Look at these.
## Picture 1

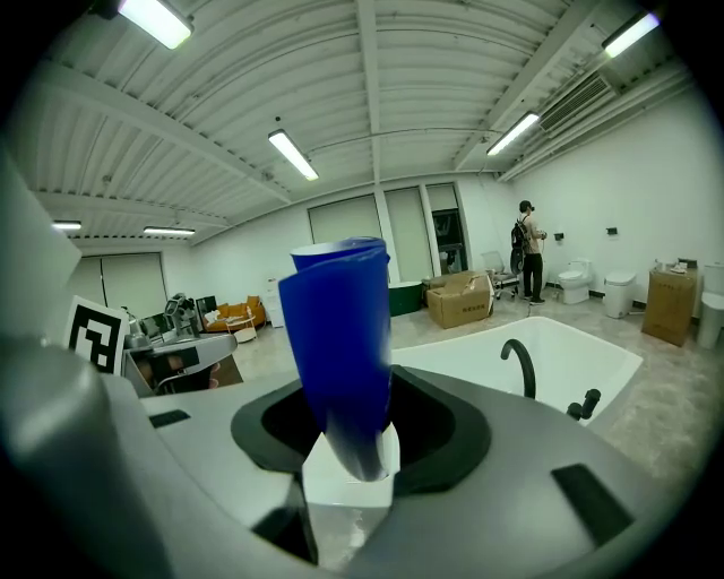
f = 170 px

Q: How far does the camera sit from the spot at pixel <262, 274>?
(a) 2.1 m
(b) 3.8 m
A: (b) 3.8 m
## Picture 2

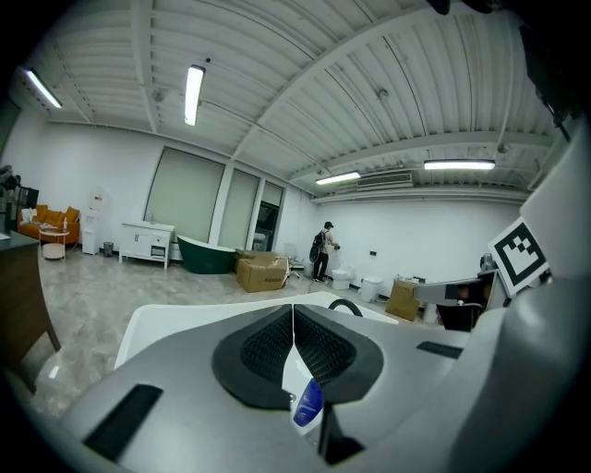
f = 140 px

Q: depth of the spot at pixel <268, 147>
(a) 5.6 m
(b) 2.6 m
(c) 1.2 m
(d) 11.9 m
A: (b) 2.6 m
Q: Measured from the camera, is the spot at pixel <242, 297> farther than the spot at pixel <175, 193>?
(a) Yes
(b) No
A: (b) No
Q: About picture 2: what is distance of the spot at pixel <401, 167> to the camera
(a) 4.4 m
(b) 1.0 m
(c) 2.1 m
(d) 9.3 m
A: (c) 2.1 m
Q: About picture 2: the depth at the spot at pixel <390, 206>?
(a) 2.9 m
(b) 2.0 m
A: (a) 2.9 m
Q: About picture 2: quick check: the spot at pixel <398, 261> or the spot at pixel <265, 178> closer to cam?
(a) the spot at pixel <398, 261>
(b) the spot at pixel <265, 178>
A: (a) the spot at pixel <398, 261>
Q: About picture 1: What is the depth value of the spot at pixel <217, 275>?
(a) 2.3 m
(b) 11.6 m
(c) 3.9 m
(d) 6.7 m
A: (c) 3.9 m
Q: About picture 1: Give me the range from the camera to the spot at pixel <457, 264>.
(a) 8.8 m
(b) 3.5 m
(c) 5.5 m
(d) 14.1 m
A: (b) 3.5 m
